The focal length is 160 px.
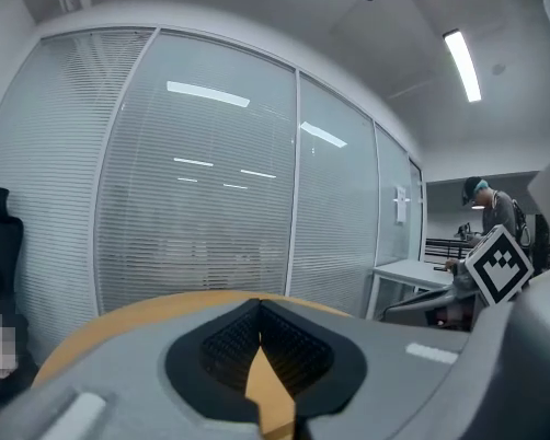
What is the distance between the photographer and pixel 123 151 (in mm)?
581

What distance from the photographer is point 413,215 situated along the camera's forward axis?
2.288 metres

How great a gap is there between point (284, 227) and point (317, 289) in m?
0.570

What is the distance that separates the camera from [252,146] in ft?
3.042

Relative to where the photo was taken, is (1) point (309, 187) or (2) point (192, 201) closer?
(2) point (192, 201)

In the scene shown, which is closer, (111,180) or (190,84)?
(111,180)

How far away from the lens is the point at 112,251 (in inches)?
22.21

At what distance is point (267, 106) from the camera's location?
97.8 centimetres

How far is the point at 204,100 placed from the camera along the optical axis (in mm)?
775

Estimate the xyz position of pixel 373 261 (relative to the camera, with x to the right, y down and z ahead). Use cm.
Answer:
(103.4, 42.8, 160.0)

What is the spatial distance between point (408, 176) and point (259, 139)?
248.9cm

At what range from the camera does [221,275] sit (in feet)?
2.759

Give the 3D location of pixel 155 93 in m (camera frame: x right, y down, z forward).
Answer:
(-0.640, -0.702, 0.632)

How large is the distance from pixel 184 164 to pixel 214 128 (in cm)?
26.9

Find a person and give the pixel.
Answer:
[489, 205]

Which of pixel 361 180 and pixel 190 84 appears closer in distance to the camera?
pixel 190 84

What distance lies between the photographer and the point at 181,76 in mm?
695

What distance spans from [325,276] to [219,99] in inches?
56.17
